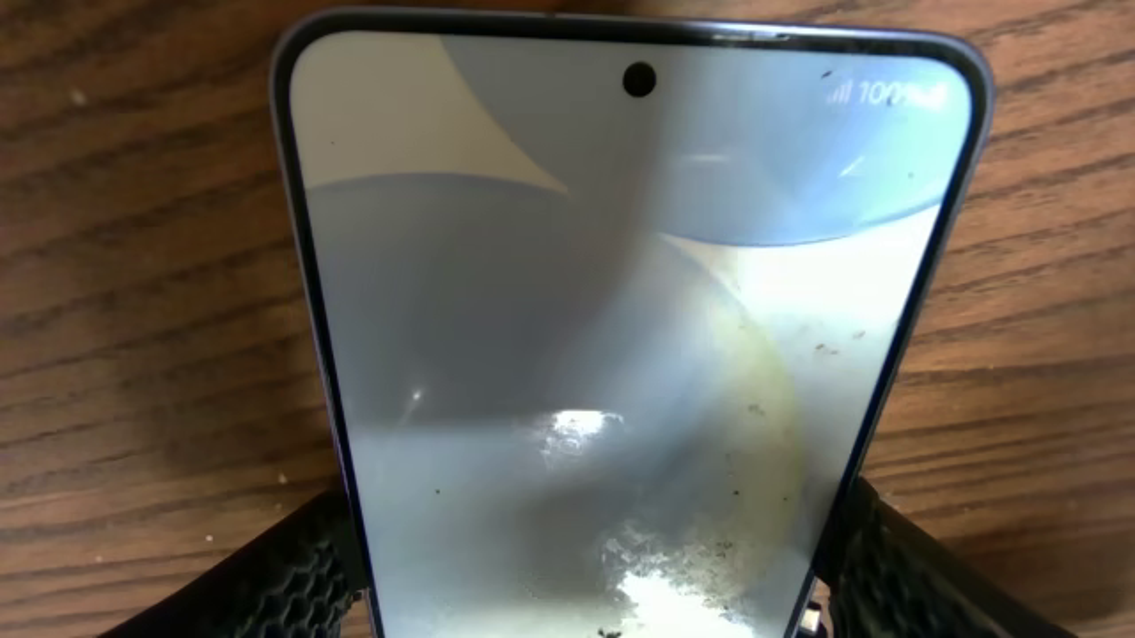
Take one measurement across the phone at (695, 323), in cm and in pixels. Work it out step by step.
True span ~ 8.0 cm
Edges: (313, 323), (912, 323)
Apparent span = 912 - 313 = 599 px
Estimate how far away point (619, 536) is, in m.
0.094
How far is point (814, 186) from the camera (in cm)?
6.7
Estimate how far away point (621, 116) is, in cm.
6.2
